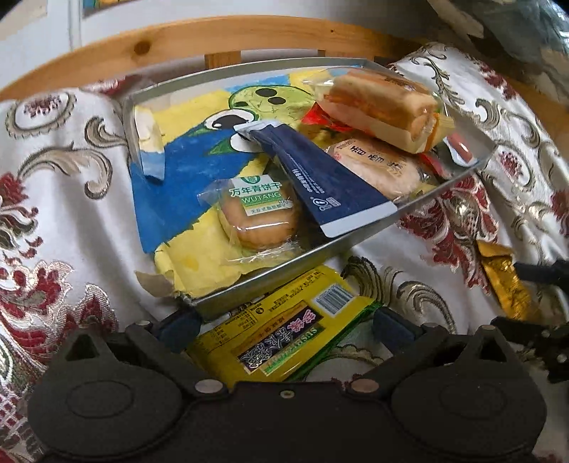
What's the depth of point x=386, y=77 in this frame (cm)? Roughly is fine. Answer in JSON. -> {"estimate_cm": 17}
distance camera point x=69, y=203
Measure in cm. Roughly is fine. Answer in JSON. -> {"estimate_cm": 11}
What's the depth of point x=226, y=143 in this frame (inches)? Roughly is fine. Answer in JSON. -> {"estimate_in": 9}
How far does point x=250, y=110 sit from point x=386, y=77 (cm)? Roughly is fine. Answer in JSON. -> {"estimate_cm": 14}
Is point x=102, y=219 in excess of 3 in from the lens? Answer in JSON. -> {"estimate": true}
